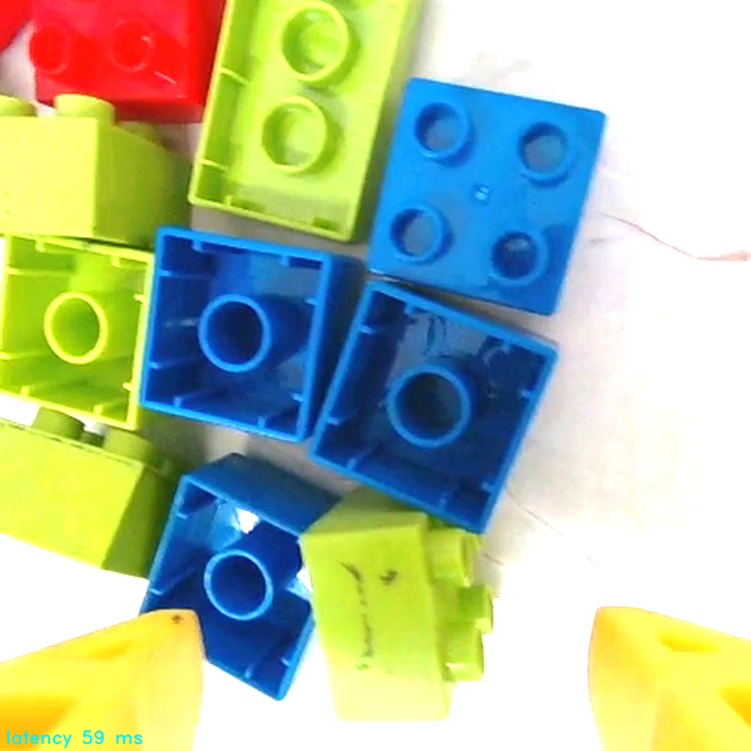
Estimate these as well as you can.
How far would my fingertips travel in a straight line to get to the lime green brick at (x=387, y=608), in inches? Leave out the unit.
0.8

